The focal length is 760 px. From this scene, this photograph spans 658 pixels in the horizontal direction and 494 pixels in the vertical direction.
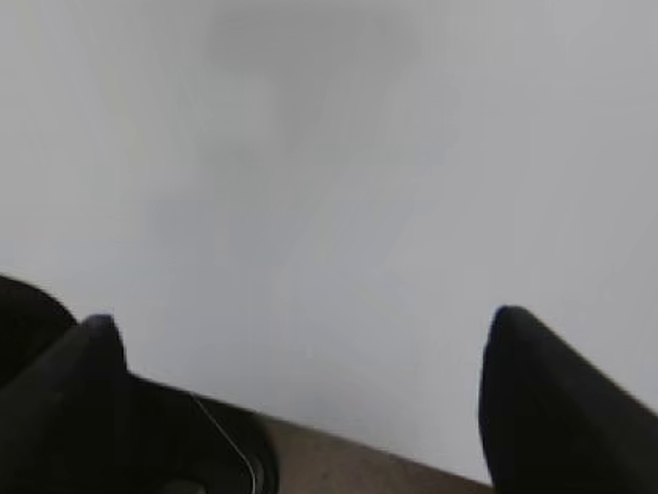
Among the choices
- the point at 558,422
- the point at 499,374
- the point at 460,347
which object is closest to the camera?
the point at 558,422

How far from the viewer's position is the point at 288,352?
319mm

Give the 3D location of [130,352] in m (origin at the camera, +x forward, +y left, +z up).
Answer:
(0.318, 0.082, -0.043)

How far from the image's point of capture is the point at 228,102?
32.8 cm

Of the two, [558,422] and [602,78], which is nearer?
[558,422]

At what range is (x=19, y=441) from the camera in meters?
0.084

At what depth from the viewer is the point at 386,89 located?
330mm

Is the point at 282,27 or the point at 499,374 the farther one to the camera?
the point at 282,27

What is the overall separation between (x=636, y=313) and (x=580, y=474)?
0.836ft

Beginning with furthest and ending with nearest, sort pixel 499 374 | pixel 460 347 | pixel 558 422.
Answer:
1. pixel 460 347
2. pixel 499 374
3. pixel 558 422

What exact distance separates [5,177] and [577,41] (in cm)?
25.2

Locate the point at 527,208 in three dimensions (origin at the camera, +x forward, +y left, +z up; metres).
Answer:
(0.326, -0.084, 0.016)

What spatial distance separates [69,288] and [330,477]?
32.70 inches

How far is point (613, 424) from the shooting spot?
0.284ft

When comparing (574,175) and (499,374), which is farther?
(574,175)

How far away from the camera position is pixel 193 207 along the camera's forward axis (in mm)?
324

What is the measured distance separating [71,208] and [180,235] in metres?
0.048

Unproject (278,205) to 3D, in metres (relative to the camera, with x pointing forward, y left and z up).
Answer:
(0.324, 0.021, 0.018)

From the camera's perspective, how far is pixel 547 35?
1.092 ft

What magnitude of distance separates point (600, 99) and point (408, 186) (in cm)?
9.1

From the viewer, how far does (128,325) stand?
319 mm

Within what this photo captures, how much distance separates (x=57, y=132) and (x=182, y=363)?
112mm

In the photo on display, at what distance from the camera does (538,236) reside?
1.065 feet
